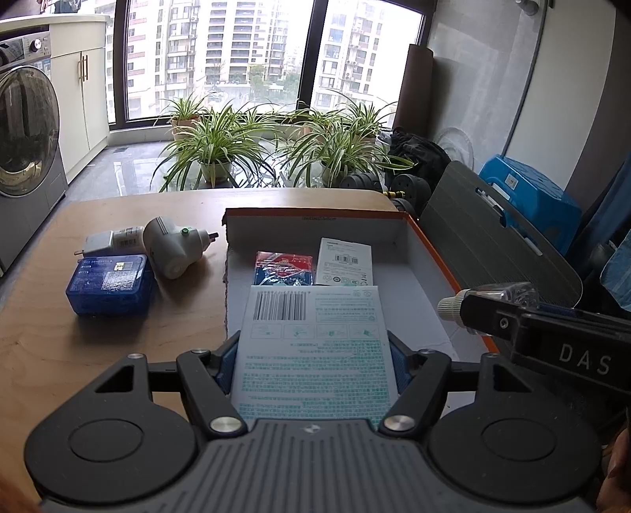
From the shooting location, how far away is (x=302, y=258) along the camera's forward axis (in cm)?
31.2

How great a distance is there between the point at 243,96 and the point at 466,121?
131.1 cm

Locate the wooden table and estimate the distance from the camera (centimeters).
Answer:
(79, 355), 20.2 centimeters

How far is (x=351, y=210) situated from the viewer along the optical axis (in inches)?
13.78

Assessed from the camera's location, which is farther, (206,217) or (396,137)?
(396,137)

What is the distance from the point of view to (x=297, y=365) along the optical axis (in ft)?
0.386

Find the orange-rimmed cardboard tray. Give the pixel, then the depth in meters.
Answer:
[434, 253], 0.313 meters

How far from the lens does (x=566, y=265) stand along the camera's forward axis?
466 millimetres

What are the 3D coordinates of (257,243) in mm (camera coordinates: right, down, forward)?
(-67, -32, 344)

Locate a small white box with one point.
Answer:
(345, 261)

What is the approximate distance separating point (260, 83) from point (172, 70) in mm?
566

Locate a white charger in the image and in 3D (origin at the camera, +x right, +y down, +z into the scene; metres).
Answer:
[112,241], at (-0.231, -0.033, 0.280)

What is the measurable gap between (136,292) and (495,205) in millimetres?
816

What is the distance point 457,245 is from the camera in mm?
799

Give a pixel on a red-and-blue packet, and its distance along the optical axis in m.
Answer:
(283, 269), 0.295 m

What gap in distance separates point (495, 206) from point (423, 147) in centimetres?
70.7

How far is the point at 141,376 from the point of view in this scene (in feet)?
0.244

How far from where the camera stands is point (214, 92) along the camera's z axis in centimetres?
150.5

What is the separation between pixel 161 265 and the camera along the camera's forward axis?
0.268 metres

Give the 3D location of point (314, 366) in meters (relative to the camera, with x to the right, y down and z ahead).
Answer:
(0.000, 0.040, 0.118)

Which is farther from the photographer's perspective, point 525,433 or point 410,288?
point 410,288

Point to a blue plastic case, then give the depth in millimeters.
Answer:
[111,284], 231 millimeters

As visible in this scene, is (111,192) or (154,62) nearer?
(111,192)
